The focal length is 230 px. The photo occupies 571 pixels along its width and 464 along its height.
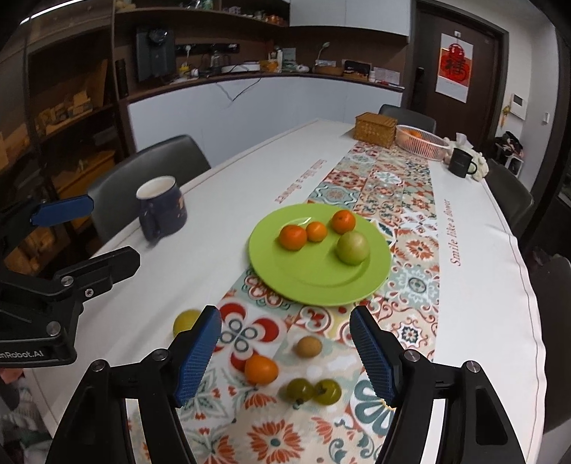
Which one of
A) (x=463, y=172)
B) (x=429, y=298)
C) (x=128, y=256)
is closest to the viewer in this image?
(x=128, y=256)

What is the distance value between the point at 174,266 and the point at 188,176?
337mm

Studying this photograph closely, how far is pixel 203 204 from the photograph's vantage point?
0.470 metres

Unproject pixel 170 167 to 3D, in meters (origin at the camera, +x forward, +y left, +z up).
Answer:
(0.544, 0.305, 0.174)

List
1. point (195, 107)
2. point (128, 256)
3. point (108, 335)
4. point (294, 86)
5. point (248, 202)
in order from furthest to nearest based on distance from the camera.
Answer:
point (294, 86) > point (195, 107) > point (248, 202) > point (108, 335) > point (128, 256)

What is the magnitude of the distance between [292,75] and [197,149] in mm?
1505

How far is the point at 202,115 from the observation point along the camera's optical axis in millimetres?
1049

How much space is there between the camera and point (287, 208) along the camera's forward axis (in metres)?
0.420

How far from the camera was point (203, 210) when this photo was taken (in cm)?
45.4

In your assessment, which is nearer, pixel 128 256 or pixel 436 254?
pixel 128 256

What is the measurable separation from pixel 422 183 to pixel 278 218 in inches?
18.80

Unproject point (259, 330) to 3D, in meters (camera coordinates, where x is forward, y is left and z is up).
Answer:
(0.260, 0.031, -0.118)

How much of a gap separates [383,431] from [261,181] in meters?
0.534

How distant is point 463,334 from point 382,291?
15.1 cm

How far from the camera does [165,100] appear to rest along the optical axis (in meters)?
0.821

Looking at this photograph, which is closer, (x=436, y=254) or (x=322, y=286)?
(x=322, y=286)

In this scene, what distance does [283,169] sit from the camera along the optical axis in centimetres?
60.1

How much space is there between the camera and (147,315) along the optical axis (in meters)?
0.263

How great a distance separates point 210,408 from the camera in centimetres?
18.1

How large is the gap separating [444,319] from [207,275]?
1.173 feet

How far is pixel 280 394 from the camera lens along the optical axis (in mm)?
199

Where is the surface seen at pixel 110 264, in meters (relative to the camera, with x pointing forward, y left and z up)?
(0.095, 0.092, -0.015)

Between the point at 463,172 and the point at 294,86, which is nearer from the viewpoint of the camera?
the point at 463,172
